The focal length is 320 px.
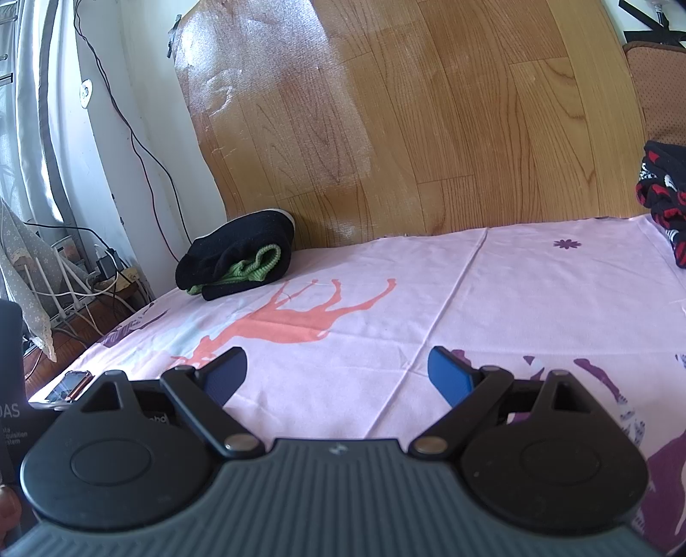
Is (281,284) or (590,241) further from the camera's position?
(281,284)

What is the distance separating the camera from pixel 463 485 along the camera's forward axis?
0.151ft

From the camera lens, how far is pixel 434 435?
0.062 m

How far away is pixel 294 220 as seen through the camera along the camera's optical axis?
1.756 feet

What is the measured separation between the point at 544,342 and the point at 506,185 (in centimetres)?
23.6

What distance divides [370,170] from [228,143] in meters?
0.299

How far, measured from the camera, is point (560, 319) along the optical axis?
0.165 meters

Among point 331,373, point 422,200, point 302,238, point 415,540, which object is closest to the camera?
point 415,540

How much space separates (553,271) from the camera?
0.214 metres

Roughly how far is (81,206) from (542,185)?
3.565 feet

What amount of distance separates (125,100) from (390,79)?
74.9cm

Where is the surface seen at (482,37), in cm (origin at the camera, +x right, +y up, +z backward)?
(17.4, 28.0, -24.8)

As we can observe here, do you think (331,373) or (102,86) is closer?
(331,373)

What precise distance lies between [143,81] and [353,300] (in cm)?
81.7

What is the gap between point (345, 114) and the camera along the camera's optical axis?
1.300ft

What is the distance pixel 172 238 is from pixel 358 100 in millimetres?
562

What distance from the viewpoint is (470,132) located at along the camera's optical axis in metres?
0.316

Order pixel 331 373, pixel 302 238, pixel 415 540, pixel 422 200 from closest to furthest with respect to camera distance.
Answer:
pixel 415 540
pixel 331 373
pixel 422 200
pixel 302 238

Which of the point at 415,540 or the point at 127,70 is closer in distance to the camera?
the point at 415,540

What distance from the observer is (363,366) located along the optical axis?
20.9 centimetres

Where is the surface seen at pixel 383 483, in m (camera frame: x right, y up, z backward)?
(0.010, -0.037, -0.048)

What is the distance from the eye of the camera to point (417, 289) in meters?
0.274

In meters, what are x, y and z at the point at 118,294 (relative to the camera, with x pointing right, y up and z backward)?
(-0.517, -0.032, -0.637)
